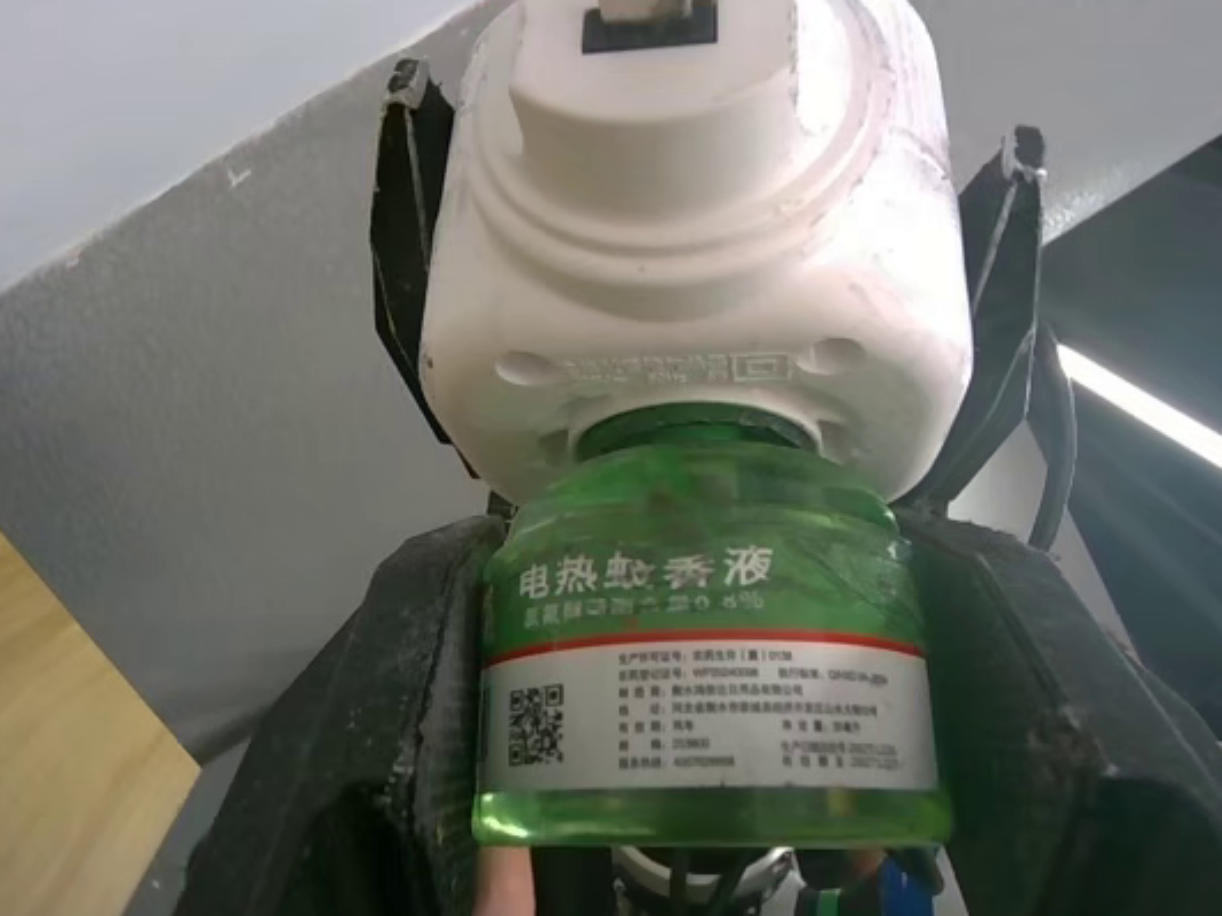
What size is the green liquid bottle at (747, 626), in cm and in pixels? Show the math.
True size ≈ 3.7 cm
Edges: (484, 626), (921, 626)
Apparent size = 921 − 484 = 437 px
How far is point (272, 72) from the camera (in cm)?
49.7
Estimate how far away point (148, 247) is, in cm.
58.1
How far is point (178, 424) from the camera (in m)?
0.627
